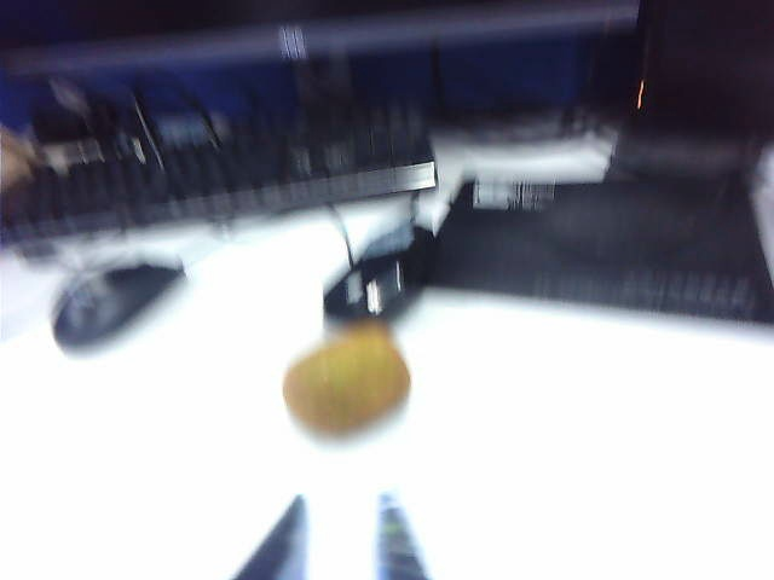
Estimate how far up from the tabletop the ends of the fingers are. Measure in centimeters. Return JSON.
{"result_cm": 17}

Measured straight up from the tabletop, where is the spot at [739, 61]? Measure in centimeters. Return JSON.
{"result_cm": 9}

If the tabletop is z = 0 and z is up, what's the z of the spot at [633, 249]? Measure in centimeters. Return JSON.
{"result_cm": 0}

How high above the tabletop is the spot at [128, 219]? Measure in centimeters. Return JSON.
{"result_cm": 2}

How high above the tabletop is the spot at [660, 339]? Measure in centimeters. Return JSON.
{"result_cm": 0}

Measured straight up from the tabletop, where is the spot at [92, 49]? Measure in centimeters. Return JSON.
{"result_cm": 15}

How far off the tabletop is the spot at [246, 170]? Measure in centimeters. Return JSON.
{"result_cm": 3}

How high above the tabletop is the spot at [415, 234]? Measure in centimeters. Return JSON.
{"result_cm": 5}

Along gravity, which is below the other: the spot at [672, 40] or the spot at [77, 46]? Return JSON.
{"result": "spot at [672, 40]"}

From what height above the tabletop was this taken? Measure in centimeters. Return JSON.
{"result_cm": 25}

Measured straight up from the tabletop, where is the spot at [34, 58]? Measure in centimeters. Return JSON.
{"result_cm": 14}

